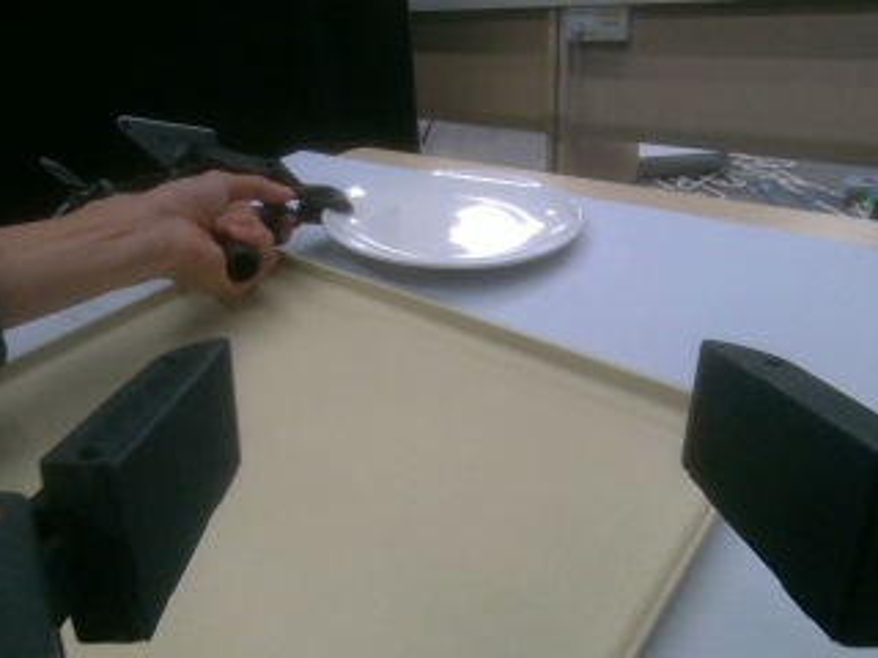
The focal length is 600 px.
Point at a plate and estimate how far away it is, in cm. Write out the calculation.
Location: (440, 217)
Opposite edges: (325, 219), (580, 219)
Span in the image = 580 - 325 = 255 px
Real span: about 20.5 cm
Distance = focal length * real span / span in the image = 600 * 20.5 / 255 = 48.2 cm
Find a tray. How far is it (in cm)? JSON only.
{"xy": [465, 514], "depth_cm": 25.0}
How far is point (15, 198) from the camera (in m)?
0.657
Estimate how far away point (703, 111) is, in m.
1.049
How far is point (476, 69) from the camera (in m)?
1.192
